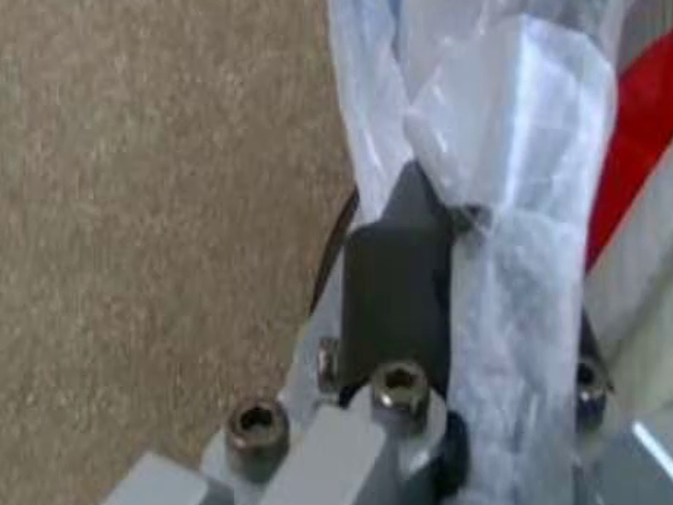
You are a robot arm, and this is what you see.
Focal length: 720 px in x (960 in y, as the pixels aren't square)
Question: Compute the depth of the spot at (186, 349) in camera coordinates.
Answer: 0.391 meters

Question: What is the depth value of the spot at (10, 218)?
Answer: 0.382 meters

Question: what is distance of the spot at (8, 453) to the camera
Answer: 0.360 meters

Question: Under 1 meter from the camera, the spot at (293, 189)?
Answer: yes

